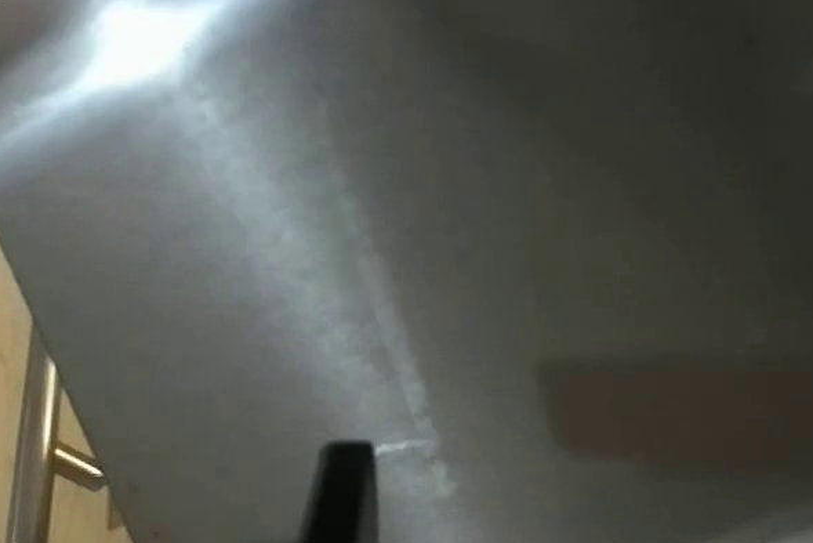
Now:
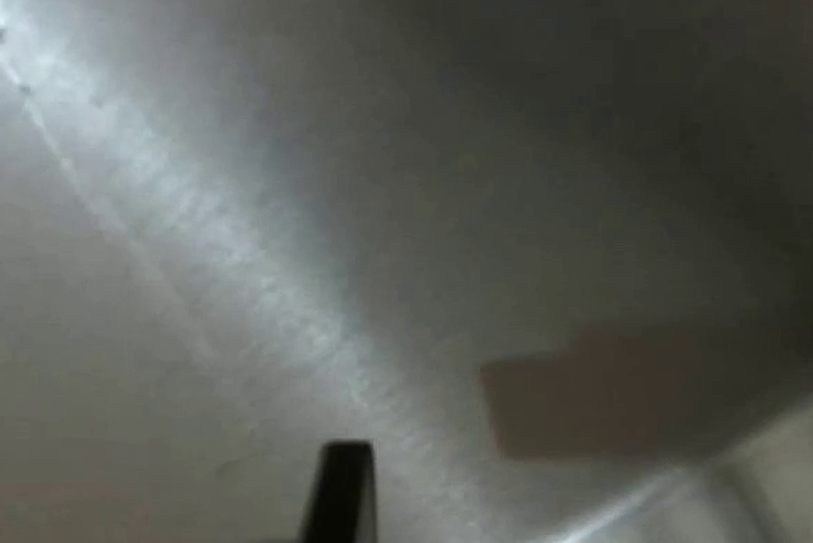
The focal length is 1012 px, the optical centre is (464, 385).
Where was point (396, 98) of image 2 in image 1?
[644, 160]
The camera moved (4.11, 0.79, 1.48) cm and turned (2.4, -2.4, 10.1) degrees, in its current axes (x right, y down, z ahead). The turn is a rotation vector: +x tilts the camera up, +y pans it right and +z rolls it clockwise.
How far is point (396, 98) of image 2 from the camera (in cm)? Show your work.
Same point in image 1: (644, 160)
Lens distortion: small
With the camera's turn undone = (644, 160) rotated by (-2.4, 2.4, -10.1) degrees = (647, 171)
Disparity in x = 647 - 396 = 251 px
Pixels from centre = 647 - 464 = 183 px
Depth = (focal length * move right - pixels from centre * move ahead) / disparity = (1012 * 4.11 - 183 * 1.48) / 251 = (4159.32 - 270.84) / 251 = 3888.48 / 251 = 15.5 cm
